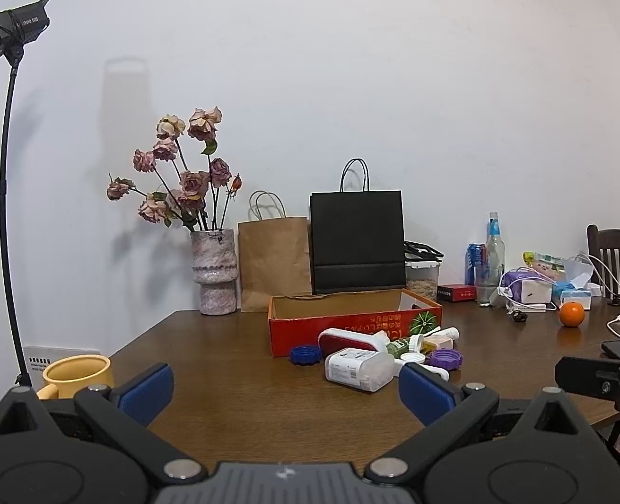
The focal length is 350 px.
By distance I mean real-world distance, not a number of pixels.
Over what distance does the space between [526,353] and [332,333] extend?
0.359 m

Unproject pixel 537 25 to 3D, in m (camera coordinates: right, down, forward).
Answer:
(0.970, -0.972, 1.025)

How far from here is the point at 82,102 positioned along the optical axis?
101.8 cm

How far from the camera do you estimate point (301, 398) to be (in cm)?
44.9

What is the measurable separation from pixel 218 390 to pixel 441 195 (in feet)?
2.917

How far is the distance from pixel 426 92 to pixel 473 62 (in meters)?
0.249

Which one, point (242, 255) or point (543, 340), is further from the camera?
point (242, 255)

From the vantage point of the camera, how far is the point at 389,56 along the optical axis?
102.9cm

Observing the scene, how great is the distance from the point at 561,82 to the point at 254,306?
4.788ft

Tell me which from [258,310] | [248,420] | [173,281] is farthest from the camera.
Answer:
[173,281]

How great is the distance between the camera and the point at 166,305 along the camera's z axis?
3.506 feet

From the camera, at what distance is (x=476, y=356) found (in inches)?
21.60

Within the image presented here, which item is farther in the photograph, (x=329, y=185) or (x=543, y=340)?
(x=329, y=185)

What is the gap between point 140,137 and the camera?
1.034m

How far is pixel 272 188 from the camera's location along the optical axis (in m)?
1.050

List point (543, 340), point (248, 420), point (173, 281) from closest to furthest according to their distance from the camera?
point (248, 420) < point (543, 340) < point (173, 281)

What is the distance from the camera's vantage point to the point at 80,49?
39.46 inches

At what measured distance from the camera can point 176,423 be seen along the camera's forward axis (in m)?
0.377

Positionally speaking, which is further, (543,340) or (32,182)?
(32,182)

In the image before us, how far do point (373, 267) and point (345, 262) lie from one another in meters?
0.079

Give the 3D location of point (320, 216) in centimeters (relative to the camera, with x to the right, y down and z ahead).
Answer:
(3.0, -9.5, 95.6)

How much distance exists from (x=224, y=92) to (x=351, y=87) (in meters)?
0.401

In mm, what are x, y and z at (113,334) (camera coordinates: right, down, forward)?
(-684, 279, 1071)
